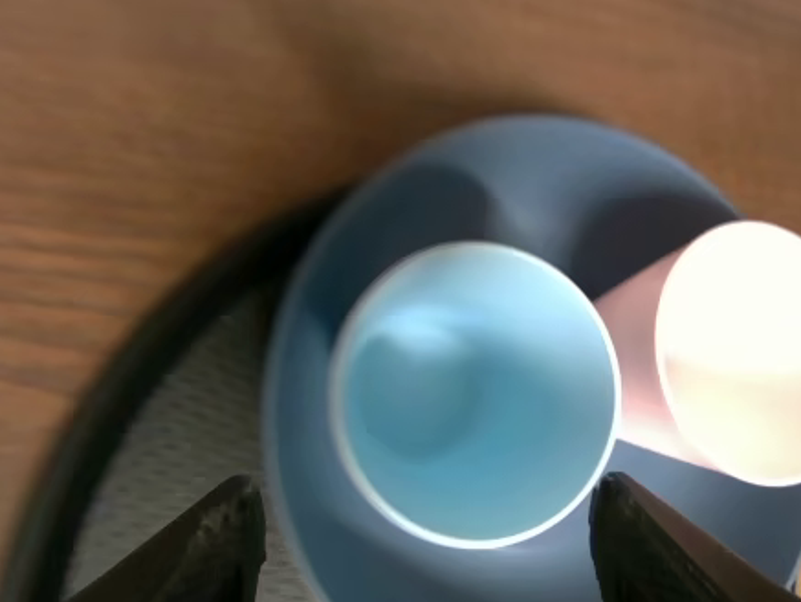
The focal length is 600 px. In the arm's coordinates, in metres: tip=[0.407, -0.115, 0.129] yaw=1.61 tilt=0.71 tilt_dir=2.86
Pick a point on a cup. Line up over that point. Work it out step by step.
Cup: at (475, 377)
Where the gripper would land: (372, 478)
Gap right in the picture ≈ 0.052 m
Gap up in the picture ≈ 0.031 m
Picture right, in the arm's axes = (cos(yaw), sin(yaw)) = (cos(1.61), sin(1.61)) = (-0.039, 0.999)
Picture up, in the arm's axes = (-sin(yaw), cos(yaw)) = (-0.999, -0.039)
Move = gap right · picture right + gap up · picture up = 0.052 · (-0.039, 0.999) + 0.031 · (-0.999, -0.039) = (-0.033, 0.051) m
New position = tip + move = (0.407, -0.115) + (-0.033, 0.051) = (0.374, -0.064) m
Length of the move = √((-0.033)² + 0.051²) = 0.061 m
Already lined up (within 0.02 m)? 0.061 ≥ 0.02, so no
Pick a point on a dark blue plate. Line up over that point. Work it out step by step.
Dark blue plate: at (554, 186)
Where the gripper would land: (372, 478)
Gap right in the picture ≈ 0.075 m
Gap up in the picture ≈ 0.102 m
Picture right, in the arm's axes = (cos(yaw), sin(yaw)) = (cos(1.61), sin(1.61)) = (-0.039, 0.999)
Picture up, in the arm's axes = (-sin(yaw), cos(yaw)) = (-0.999, -0.039)
Move = gap right · picture right + gap up · picture up = 0.075 · (-0.039, 0.999) + 0.102 · (-0.999, -0.039) = (-0.105, 0.071) m
New position = tip + move = (0.407, -0.115) + (-0.105, 0.071) = (0.302, -0.044) m
Length of the move = √((-0.105)² + 0.071²) = 0.127 m
Already lined up (within 0.02 m)? 0.127 ≥ 0.02, so no
